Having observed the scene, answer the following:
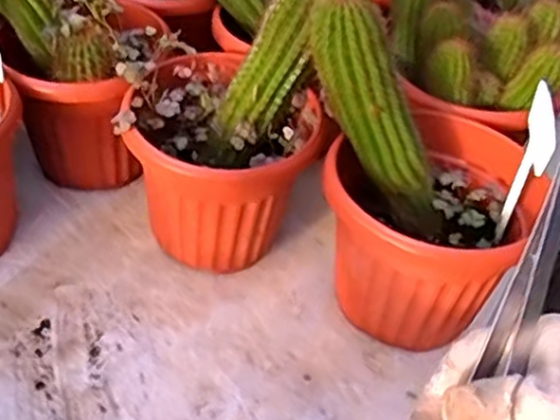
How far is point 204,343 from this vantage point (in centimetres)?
65.0

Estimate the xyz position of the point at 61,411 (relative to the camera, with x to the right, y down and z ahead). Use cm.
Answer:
(-18.7, 17.2, 58.7)

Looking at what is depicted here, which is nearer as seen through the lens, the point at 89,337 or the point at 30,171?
the point at 89,337

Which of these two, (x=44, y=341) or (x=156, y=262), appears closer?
(x=44, y=341)

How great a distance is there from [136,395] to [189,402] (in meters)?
0.046

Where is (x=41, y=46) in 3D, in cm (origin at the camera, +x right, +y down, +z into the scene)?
(-24.7, -16.8, 70.1)

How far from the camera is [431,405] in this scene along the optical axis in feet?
1.001

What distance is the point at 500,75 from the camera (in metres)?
0.721

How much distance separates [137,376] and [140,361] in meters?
0.016

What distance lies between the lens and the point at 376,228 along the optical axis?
1.803 ft

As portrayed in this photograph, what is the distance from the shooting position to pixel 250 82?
2.128ft

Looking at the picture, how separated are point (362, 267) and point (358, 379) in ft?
0.356

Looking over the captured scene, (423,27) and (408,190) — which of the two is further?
(423,27)

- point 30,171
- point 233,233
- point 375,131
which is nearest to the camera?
point 375,131

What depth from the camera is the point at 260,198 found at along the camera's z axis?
62.9cm

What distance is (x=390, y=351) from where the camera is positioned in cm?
66.2

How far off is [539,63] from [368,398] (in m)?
0.345

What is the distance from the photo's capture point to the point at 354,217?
1.832 ft

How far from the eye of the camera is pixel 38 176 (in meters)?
0.784

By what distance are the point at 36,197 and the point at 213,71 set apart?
25.7 centimetres

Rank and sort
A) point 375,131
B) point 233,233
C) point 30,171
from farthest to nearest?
point 30,171 > point 233,233 > point 375,131

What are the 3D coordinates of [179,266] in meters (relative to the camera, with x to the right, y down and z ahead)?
(-0.103, 0.058, 0.712)

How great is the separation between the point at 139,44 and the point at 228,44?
95 mm
